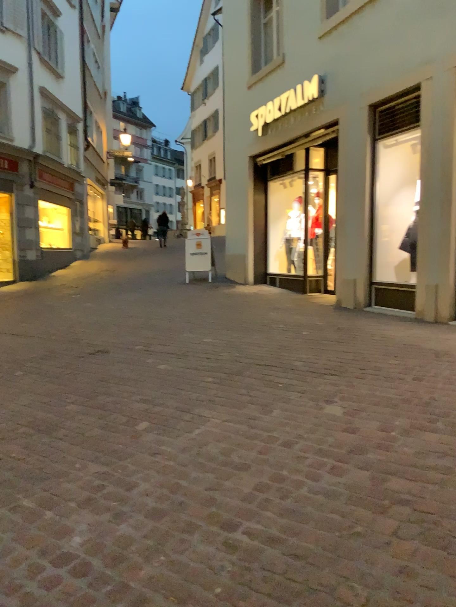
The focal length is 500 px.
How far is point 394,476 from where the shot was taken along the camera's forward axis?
236cm

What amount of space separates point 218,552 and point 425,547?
78 cm

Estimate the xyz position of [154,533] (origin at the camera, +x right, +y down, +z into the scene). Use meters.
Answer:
(-0.30, 0.99, 2.11)

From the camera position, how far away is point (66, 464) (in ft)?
9.24

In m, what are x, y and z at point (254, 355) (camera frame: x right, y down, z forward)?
(0.24, 0.53, 4.52)

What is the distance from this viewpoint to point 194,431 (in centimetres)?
309

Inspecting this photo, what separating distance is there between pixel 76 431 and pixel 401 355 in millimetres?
2598

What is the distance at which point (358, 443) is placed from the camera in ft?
8.90

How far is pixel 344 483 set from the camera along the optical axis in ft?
7.69

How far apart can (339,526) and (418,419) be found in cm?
110

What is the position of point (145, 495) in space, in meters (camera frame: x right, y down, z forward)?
(-0.39, 0.96, 2.41)

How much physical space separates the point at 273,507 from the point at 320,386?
4.97ft

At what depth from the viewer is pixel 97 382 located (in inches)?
168

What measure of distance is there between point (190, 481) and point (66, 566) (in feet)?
2.34

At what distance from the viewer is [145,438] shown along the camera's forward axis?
3.07 meters

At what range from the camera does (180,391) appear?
3.83m

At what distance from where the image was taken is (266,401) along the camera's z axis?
3.46 meters
